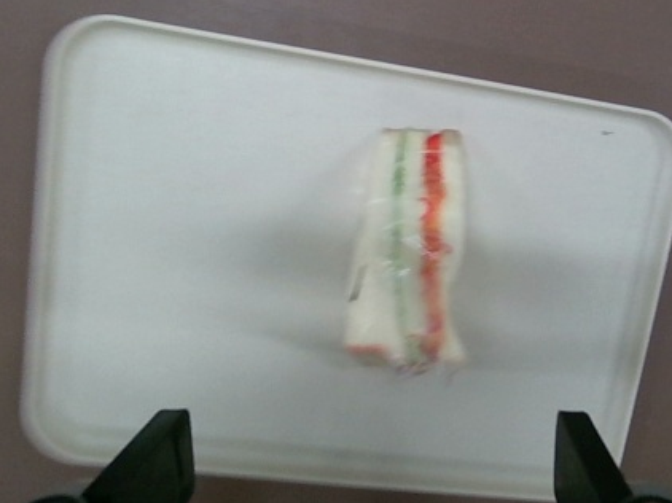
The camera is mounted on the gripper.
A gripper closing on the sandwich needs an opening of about 6.5 cm.
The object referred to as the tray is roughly 38.9 cm long.
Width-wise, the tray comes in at 26.9 cm.
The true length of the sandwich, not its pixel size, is 14.1 cm.
